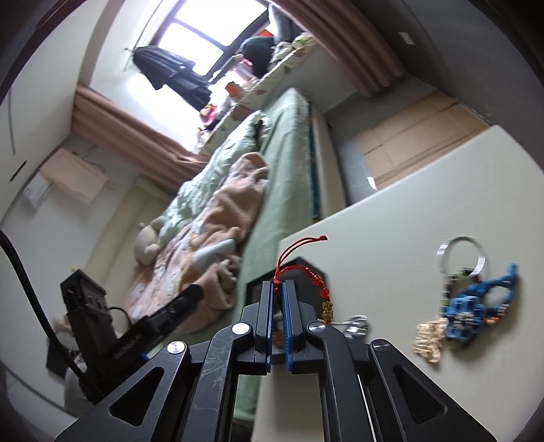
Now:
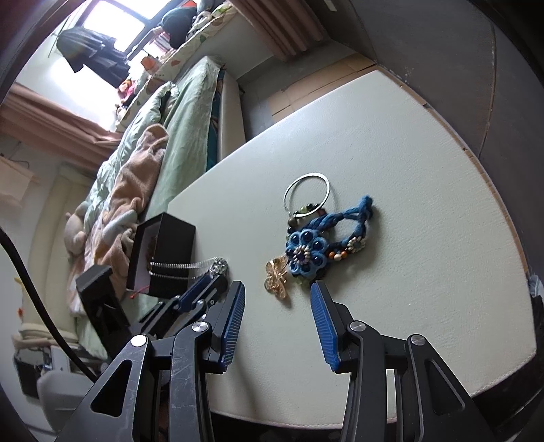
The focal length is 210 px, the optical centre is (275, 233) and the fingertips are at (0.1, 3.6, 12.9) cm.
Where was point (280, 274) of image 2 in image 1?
[436, 339]
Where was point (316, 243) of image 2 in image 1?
[477, 309]
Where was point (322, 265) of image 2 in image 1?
[477, 330]
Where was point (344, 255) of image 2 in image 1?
[497, 320]
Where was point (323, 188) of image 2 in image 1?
[475, 252]
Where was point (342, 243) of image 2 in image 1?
[495, 309]
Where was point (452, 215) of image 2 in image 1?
out of view
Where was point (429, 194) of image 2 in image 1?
out of view
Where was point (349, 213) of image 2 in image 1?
[501, 280]
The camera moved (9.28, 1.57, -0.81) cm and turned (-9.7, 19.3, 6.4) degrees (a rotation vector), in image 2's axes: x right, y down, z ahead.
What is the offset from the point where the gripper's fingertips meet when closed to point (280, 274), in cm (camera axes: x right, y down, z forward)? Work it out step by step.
Same point in image 1: (436, 339)
Lens distortion: too large to triangulate
Depth by eye ≈ 19.1 cm
Right of the camera = (x - centre x) * depth / focal length = (280 - 275) * 19.1 / 210 = 0.5 cm
Down from the camera = (y - centre y) * depth / focal length = (274 - 233) * 19.1 / 210 = 3.7 cm
From the fingertips = (right, down, depth) - fingertips = (0.5, 3.7, 19.1) - (0.1, 3.6, 12.9) = (0.4, 0.1, 6.2) cm
Between the fingers? no
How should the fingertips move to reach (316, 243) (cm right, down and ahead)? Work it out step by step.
Same point in image 1: (477, 309)
Lens distortion: too large to triangulate
Depth by eye ≈ 16.6 cm
Right of the camera = (x - centre x) * depth / focal length = (316 - 275) * 16.6 / 210 = 3.2 cm
Down from the camera = (y - centre y) * depth / focal length = (243 - 233) * 16.6 / 210 = 0.8 cm
From the fingertips = (right, down, depth) - fingertips = (3.2, 0.8, 16.6) - (0.1, 3.6, 12.9) = (3.1, -2.8, 3.7) cm
Between the fingers? no
